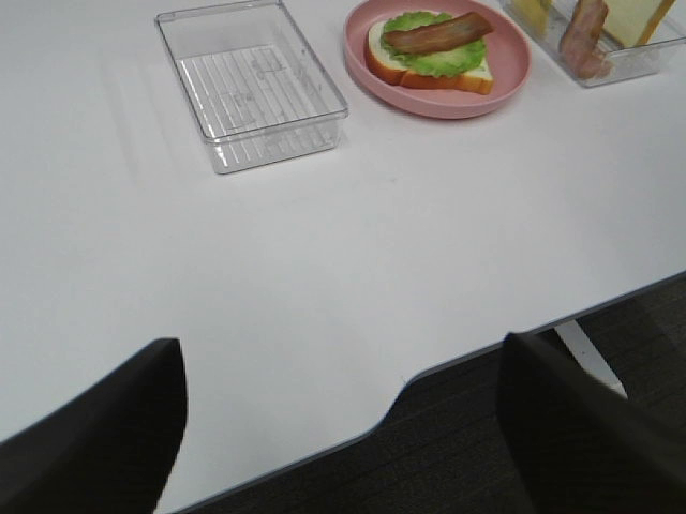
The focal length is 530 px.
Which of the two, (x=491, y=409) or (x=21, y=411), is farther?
(x=491, y=409)

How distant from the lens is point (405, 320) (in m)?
0.410

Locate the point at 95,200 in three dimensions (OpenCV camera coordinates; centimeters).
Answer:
(-20.6, -2.8, 44.9)

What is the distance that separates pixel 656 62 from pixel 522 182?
274 mm

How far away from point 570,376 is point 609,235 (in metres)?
0.437

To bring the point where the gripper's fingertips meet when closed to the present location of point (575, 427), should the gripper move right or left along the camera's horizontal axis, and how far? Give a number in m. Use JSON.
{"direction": "right", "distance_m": 0.039}

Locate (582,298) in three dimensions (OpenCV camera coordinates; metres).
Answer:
(0.199, 0.053, 0.439)

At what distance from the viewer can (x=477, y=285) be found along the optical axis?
0.436 meters

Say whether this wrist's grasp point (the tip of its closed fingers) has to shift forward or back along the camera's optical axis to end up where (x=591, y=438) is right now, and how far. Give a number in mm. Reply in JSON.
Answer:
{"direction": "back", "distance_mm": 38}

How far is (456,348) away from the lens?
400mm

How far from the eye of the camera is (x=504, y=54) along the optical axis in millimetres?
611

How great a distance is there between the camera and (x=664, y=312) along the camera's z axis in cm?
138.9

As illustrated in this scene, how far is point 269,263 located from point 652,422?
1.188 feet

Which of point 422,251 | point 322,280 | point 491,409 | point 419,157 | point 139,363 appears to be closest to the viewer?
point 139,363

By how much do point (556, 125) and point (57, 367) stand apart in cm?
51.3

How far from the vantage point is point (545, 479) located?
10.0 centimetres

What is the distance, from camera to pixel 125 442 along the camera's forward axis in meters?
0.089

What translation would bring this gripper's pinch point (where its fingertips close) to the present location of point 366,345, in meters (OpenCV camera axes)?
(0.019, 0.052, 0.274)

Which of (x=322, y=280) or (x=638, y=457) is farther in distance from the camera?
(x=322, y=280)

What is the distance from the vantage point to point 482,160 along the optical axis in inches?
20.72

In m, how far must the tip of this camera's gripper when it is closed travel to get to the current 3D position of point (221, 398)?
0.266

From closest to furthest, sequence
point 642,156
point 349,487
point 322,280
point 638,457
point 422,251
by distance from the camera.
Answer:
point 638,457, point 322,280, point 422,251, point 642,156, point 349,487

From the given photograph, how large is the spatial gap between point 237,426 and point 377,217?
21.0cm

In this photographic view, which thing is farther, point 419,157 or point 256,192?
point 419,157

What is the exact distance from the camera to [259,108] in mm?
537

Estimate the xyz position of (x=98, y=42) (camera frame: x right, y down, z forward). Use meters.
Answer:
(-0.260, -0.205, 0.571)

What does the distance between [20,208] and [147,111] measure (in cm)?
14.7
